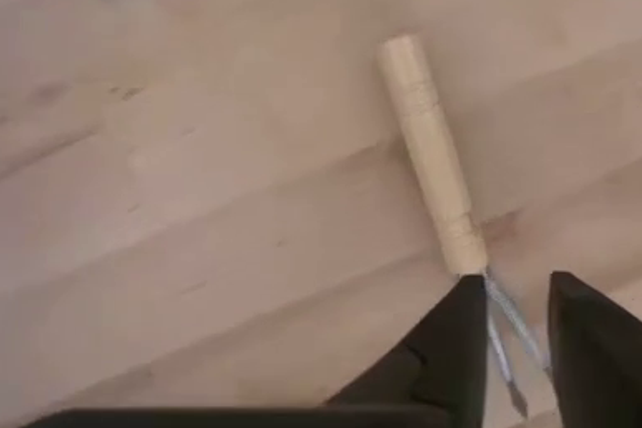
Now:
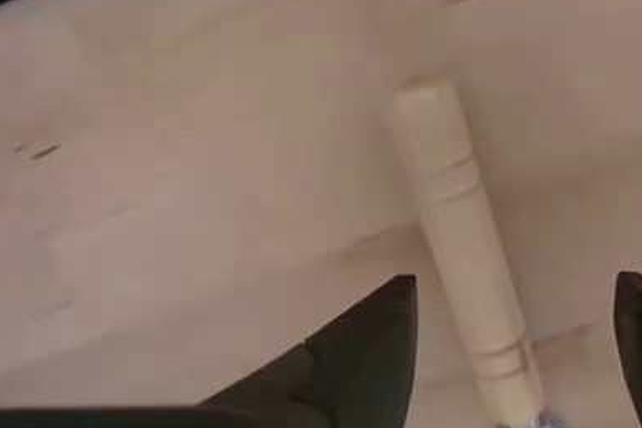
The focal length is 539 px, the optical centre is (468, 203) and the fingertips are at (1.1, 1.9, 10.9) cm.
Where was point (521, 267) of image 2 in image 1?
[469, 168]
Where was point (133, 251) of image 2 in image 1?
[195, 163]
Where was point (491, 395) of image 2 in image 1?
[449, 251]
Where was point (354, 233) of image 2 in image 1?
[355, 145]
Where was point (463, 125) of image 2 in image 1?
[426, 63]
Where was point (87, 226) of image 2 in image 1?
[161, 146]
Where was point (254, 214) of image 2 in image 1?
[285, 134]
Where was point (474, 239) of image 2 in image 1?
[437, 138]
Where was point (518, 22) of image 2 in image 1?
out of view
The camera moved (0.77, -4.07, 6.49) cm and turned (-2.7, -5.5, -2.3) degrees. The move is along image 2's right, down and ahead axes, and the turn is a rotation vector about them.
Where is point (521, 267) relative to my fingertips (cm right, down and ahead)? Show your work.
Match in image 1: (469, 168)
Lens distortion: small
Without the rotation = (469, 168) rotated by (2.7, 5.5, 2.3) degrees = (523, 143)
Parallax in y = 143 - 267 = -124 px
Pixels from centre = 143 - 203 = -60 px
Depth = (focal length × move down - pixels from centre × move ahead) / parallax = (539 × (-4.07) - (-60) × 6.49) / (-124) = (-2193.73 - (-389.4)) / (-124) = -1804.33 / (-124) = 14.6 cm
Right of the camera = (x - centre x) × depth / focal length = (521 - 468) × 14.6 / 539 = 1.4 cm
Down from the camera = (y - centre y) × depth / focal length = (267 - 203) × 14.6 / 539 = 1.7 cm
Offset = (right, down, depth) - fingertips = (1.4, 1.7, 14.6) - (1.1, 1.9, 10.9) = (0.3, -0.2, 3.7) cm
Would the fingertips close on that exact spot? no
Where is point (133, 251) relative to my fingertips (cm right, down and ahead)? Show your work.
Match in image 1: (195, 163)
Lens distortion: small
Without the rotation = (195, 163) rotated by (2.7, 5.5, 2.3) degrees = (258, 130)
Parallax in x = 258 - 133 = 125 px
Pixels from centre = 258 - 468 = -210 px
Depth = (focal length × move right - pixels from centre × move ahead) / parallax = (539 × 0.77 - (-210) × 6.49) / 125 = (415.03 - (-1362.9)) / 125 = 1777.93 / 125 = 14.2 cm
Right of the camera = (x - centre x) × depth / focal length = (133 - 468) × 14.2 / 539 = -8.8 cm
Down from the camera = (y - centre y) × depth / focal length = (251 - 203) × 14.2 / 539 = 1.3 cm
Offset = (right, down, depth) - fingertips = (-8.8, 1.3, 14.2) - (1.1, 1.9, 10.9) = (-9.9, -0.6, 3.3) cm
Would the fingertips close on that exact spot? no
